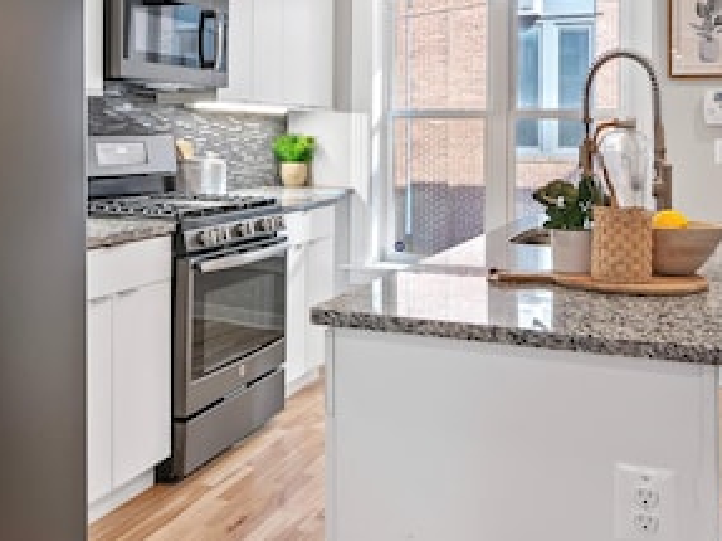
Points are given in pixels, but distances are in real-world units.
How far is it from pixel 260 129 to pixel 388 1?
1.05m

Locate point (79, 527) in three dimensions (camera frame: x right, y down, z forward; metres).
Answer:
(-0.73, 0.66, 2.41)

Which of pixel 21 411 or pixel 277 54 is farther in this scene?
pixel 277 54

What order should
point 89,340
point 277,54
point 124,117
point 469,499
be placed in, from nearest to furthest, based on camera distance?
point 469,499
point 89,340
point 124,117
point 277,54

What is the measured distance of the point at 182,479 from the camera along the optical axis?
3313 mm

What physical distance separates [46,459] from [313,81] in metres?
3.09

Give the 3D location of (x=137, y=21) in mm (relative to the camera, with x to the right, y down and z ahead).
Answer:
(-803, -894, 3311)

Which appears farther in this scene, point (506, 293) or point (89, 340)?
point (89, 340)

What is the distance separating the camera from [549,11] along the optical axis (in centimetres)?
495

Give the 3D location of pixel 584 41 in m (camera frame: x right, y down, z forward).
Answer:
(1.18, -1.21, 4.92)

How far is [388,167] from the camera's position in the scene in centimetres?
533

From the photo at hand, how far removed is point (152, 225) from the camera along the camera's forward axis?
307cm

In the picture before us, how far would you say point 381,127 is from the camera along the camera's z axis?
527 centimetres

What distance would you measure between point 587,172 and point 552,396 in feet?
1.97

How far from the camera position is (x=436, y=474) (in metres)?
1.50

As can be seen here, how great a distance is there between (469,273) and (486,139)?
3.24 meters

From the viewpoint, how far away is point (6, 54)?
2028mm

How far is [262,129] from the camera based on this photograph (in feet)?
16.5

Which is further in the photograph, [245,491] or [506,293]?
[245,491]

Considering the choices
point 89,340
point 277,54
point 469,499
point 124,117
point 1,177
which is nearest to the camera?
point 469,499

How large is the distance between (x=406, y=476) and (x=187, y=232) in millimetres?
1850

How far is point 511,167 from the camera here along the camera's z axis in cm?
508

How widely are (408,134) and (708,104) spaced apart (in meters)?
1.61
